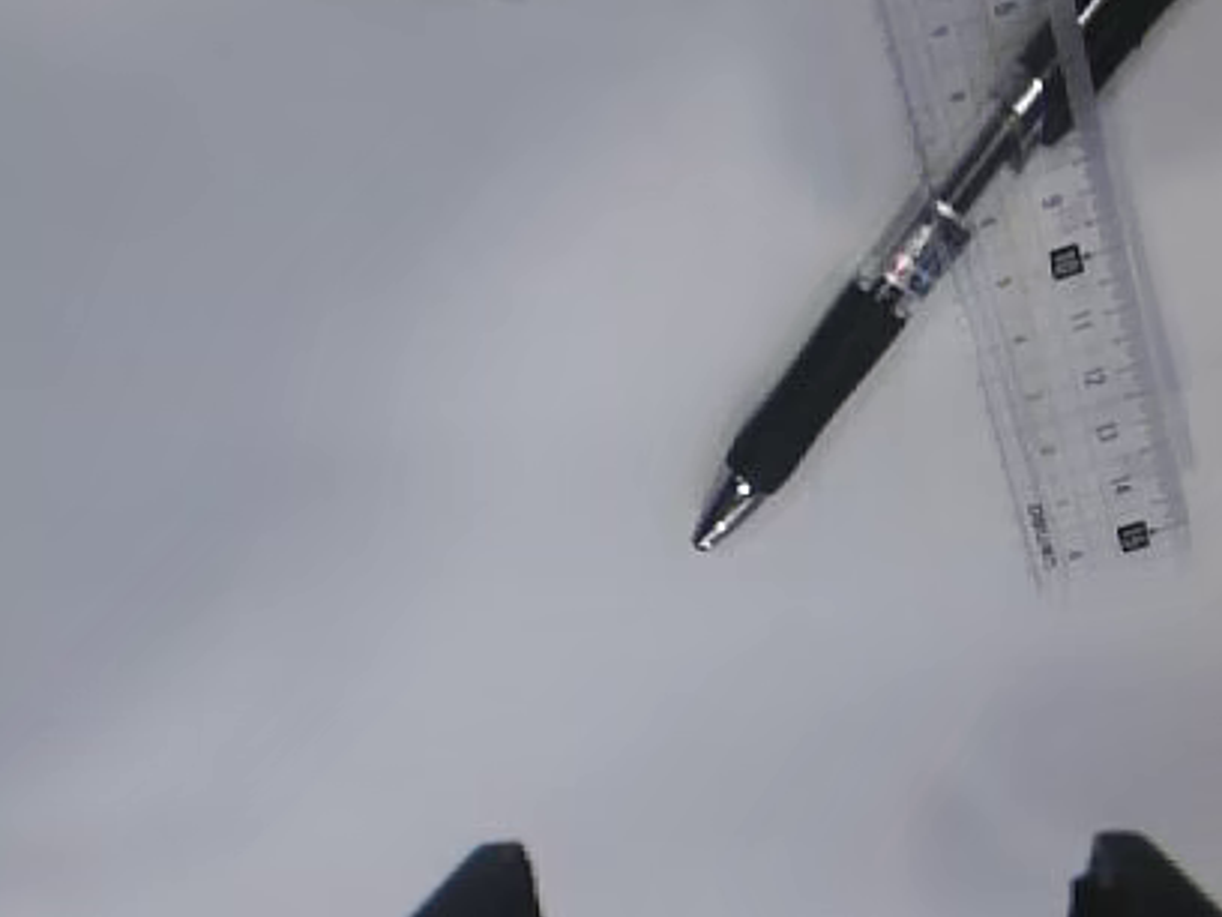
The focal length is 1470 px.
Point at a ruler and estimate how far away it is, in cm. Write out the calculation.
Pixel: (1052, 277)
Endpoints: (965, 248), (1126, 204)
Size in pixels = √((1126 - 965)² + (248 - 204)²) = 167 px
Actual size ≈ 2.7 cm
Distance = focal length · actual size / size in pixels = 1470 · 2.7 / 167 = 23.8 cm
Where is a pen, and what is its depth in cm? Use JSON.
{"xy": [879, 313], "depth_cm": 24.6}
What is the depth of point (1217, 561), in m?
0.286
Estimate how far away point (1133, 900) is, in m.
0.104
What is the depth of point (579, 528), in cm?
26.1
